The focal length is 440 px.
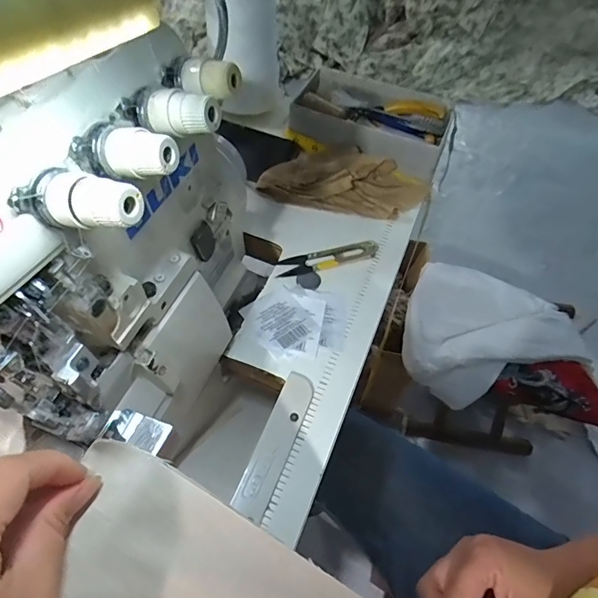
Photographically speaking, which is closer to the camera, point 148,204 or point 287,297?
point 148,204

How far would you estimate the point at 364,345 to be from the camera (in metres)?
0.385

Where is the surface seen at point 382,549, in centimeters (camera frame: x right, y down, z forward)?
(9.0, 26.9, 47.1)

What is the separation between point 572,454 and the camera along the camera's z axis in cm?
112.7

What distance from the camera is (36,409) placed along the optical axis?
0.220 m

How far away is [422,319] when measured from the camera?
0.890 m

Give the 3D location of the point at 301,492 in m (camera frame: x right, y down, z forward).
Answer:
(0.002, 0.138, 0.313)

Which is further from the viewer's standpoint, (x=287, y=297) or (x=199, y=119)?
(x=287, y=297)

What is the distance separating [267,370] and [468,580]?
0.203 m

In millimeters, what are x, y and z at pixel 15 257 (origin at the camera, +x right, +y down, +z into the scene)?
(-115, -17, 178)

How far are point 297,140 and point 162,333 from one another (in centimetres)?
33.6

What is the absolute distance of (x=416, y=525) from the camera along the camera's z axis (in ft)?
1.552

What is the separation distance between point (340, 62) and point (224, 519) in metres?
2.172

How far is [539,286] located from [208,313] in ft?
4.857

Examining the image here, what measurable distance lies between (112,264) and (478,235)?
1534 millimetres

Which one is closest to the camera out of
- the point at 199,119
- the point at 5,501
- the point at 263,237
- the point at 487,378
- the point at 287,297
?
the point at 5,501

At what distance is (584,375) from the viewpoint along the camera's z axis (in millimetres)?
897

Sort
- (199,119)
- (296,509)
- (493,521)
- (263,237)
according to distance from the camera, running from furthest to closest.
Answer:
(493,521), (263,237), (296,509), (199,119)

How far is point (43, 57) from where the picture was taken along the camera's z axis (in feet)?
0.352

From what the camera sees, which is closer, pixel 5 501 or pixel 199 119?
pixel 5 501

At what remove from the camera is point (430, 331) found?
88.5cm

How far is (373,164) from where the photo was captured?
1.568 ft

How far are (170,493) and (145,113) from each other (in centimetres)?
19.2
